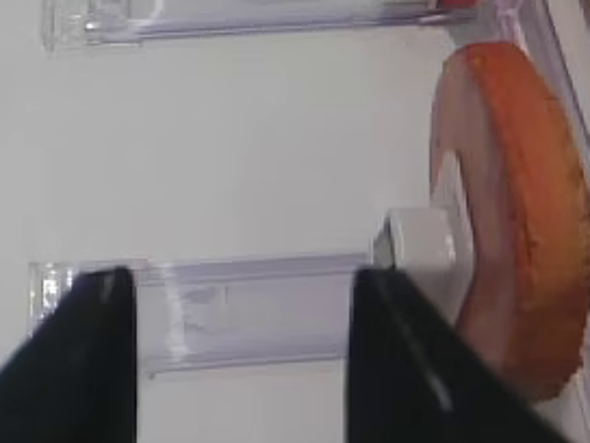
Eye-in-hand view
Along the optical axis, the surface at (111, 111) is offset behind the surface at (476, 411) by 28.3 cm.
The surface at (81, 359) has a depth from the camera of 9.6 cm.
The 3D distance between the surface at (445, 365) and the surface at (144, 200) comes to 26.9 cm.
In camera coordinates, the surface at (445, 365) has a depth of 9.7 cm.
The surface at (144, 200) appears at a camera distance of 35.7 cm.
